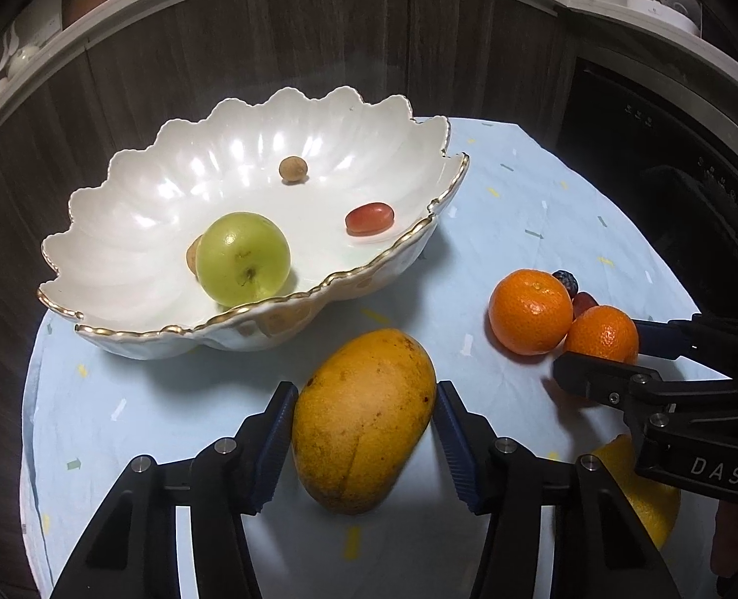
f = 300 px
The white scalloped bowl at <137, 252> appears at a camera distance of 7.0 inches.
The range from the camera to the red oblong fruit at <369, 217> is 7.0 inches.
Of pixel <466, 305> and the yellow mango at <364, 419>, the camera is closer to the yellow mango at <364, 419>.
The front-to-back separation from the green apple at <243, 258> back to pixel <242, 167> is 4.9 inches.
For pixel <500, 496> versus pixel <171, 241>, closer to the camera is pixel <500, 496>.
